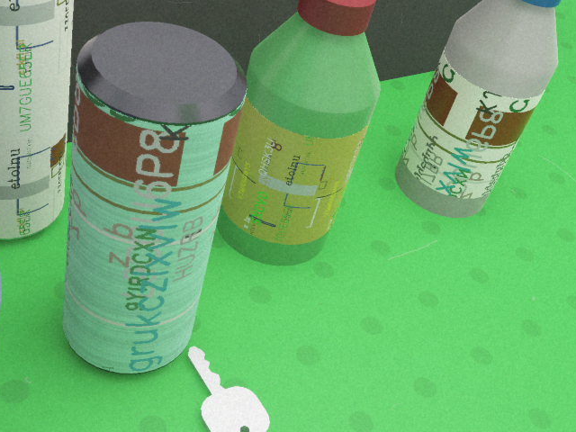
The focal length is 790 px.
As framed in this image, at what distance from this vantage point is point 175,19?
1.307 feet

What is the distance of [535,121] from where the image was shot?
537 mm

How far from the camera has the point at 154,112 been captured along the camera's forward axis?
0.232 m

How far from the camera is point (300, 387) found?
0.335 m

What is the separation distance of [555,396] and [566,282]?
8.1cm

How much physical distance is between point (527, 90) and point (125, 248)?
22.0cm

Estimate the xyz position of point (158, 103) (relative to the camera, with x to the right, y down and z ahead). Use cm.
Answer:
(-3.8, -3.3, 23.3)

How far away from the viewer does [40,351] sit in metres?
0.320

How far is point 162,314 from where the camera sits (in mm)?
296

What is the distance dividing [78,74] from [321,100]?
0.111 m

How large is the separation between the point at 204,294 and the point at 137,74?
144mm

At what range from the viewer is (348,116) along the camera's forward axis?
32.8cm

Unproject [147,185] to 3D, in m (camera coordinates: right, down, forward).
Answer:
(-0.044, -0.009, 0.249)

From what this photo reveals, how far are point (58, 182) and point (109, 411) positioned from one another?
4.19 inches

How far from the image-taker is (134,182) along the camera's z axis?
0.815ft

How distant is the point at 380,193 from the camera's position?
44.2 cm

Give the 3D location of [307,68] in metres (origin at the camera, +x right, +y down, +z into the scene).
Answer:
(0.008, -0.059, 0.319)
